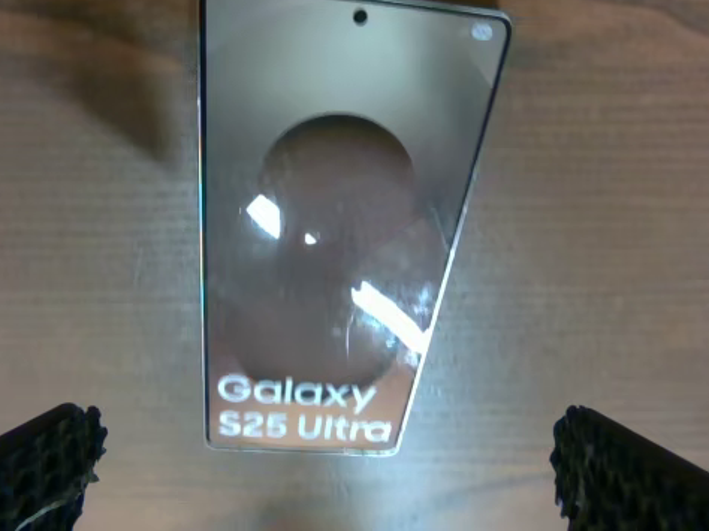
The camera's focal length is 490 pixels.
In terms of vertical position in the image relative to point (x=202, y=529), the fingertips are further up.
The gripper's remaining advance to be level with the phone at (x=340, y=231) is 6.3 cm.
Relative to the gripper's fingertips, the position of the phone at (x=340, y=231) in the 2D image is higher.
